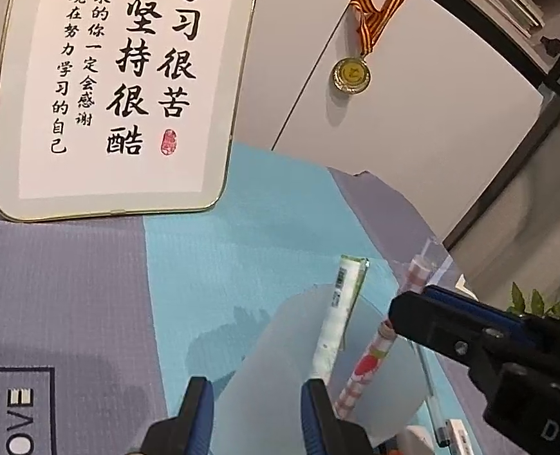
How far is the surface at (x=430, y=403) from me, looking through this camera, in millimetres? Digits only.
282
How far is the surface at (x=206, y=76) from me, looking through this camera, in millimetres? Digits only.
299
How far is the surface at (x=550, y=264) from me, looking through this camera, in millimetres? Digits only.
752
How far is the surface at (x=95, y=241) from me, looking through this camera, in millimetres? Digits only.
260
How far is the surface at (x=74, y=196) from me, looking through this camera, in millimetres? Digits only.
259
